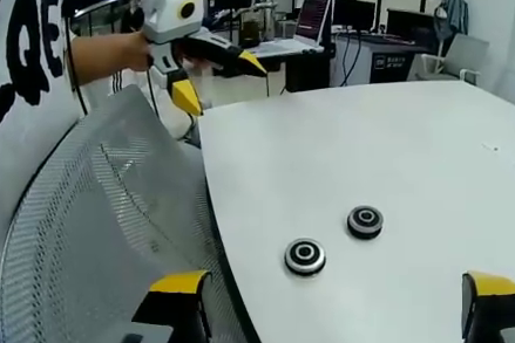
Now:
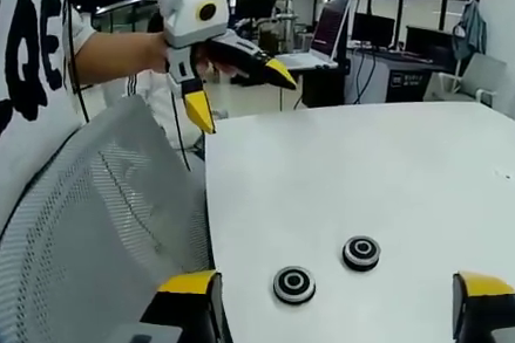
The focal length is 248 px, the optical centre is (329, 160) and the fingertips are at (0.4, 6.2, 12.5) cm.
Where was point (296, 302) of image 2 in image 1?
[309, 272]
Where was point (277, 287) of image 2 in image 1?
[288, 259]
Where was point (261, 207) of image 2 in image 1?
[261, 187]
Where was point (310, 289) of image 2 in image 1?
[320, 259]
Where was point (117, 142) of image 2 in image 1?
[117, 133]
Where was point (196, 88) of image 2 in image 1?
[182, 77]
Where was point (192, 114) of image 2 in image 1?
[181, 100]
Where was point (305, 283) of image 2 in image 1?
[316, 254]
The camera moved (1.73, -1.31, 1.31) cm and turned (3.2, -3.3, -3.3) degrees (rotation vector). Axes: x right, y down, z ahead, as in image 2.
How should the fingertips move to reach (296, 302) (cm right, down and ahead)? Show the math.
Same point in image 1: (309, 272)
Lens distortion: large, but it has little effect on this depth
With the camera's turn undone = (309, 272) rotated by (-3.2, 3.3, 3.3) degrees = (316, 288)
Disparity in x = 316 - 296 = 20 px
Pixels from centre = 316 - 329 = -13 px
Depth = (focal length * move right - pixels from centre * move ahead) / disparity = (248 * 1.73 - (-13) * 1.31) / 20 = (429.04 - (-17.03)) / 20 = 446.07 / 20 = 22.3 cm
Right of the camera: about -3.3 cm
Down from the camera: about 14.6 cm
From the fingertips = (right, down, depth) - fingertips = (-3.3, 14.6, 22.3) - (0.4, 6.2, 12.5) = (-3.7, 8.4, 9.8) cm
Would closing now pinch that exact spot? no
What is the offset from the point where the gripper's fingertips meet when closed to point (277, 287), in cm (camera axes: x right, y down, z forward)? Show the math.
Same point in image 1: (288, 259)
Lens distortion: too large to triangulate
Depth by eye: about 22.0 cm
Right of the camera: about -5.2 cm
Down from the camera: about 12.7 cm
From the fingertips = (right, down, depth) - fingertips = (-5.2, 12.7, 22.0) - (0.4, 6.2, 12.5) = (-5.6, 6.5, 9.5) cm
Would closing now pinch that exact spot? no
